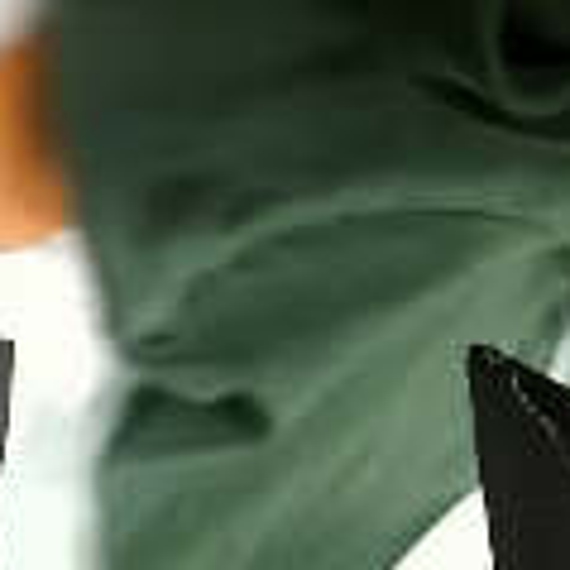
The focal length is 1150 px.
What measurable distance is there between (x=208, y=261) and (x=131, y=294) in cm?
1.7

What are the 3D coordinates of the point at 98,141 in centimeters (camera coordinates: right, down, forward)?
(-2.9, -2.2, 17.6)

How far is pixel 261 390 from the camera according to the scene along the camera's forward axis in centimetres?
24.9

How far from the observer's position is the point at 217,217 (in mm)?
206

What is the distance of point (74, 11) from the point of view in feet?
0.520

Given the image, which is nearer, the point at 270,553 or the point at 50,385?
the point at 50,385

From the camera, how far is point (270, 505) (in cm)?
29.2

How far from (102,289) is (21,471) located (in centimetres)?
3.8

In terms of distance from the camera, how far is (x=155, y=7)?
169 millimetres

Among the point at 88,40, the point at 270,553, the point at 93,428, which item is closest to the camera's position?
the point at 88,40

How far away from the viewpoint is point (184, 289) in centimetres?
21.3

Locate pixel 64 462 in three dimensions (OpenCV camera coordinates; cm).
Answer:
(-4.1, 3.3, 21.6)

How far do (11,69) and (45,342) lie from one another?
0.175ft

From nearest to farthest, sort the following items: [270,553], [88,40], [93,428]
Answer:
[88,40]
[93,428]
[270,553]

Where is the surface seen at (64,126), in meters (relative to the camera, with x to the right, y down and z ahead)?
(-0.033, -0.023, 0.169)

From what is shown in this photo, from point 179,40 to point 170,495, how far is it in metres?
0.112

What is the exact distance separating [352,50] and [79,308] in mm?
69

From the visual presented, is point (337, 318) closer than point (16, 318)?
No

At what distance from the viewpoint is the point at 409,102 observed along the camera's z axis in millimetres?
232

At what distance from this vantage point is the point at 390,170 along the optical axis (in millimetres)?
238

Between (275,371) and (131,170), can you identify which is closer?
(131,170)

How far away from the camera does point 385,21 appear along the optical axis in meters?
0.201

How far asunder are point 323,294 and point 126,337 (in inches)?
2.27
